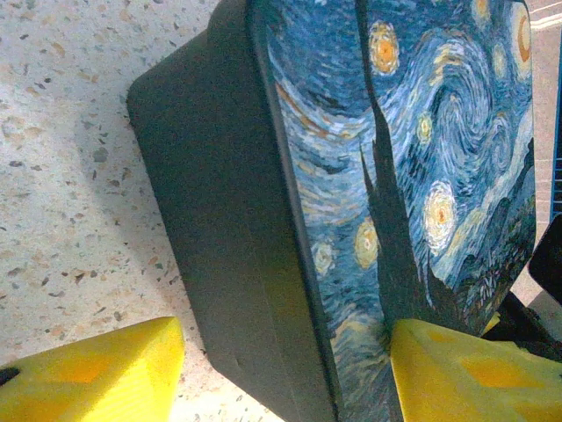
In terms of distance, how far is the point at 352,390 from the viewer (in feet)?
0.267

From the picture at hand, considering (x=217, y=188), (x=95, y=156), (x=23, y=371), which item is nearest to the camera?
(x=23, y=371)

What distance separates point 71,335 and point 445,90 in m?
0.138

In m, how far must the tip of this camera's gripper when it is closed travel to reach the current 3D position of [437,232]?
0.056

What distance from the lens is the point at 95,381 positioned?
0.198ft

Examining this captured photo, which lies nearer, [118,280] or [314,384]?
[314,384]

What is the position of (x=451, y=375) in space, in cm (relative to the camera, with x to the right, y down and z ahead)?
(3.1, 3.0, 6.2)

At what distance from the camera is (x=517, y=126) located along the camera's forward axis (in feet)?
0.474

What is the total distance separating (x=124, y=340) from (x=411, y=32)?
0.332ft

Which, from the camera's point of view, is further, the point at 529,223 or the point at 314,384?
the point at 529,223

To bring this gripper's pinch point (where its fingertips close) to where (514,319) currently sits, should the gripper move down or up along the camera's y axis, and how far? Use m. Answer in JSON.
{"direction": "down", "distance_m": 0.025}

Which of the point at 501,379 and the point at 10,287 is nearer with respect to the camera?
the point at 501,379

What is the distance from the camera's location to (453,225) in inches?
4.43

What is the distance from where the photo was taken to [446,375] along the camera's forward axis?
0.063 metres

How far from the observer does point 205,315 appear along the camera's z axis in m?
0.124

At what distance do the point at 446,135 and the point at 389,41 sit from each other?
3.8cm

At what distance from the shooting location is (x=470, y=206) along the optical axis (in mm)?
120

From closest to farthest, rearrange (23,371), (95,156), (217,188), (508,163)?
(23,371)
(217,188)
(95,156)
(508,163)

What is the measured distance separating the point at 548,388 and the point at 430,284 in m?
0.047

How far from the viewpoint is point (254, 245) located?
80 mm

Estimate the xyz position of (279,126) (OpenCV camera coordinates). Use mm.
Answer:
(0, -15, 62)

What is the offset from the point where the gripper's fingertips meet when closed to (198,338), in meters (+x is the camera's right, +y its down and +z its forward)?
(-0.035, 0.017, 0.044)

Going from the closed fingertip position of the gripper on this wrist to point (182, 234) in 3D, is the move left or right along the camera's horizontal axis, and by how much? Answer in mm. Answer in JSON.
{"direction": "left", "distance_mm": 34}

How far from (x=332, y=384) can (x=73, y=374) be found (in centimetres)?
5.5

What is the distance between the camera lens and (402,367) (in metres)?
0.085

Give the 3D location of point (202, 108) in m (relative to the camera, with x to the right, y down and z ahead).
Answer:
(-0.018, -0.023, 0.078)

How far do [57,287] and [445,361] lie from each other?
108mm
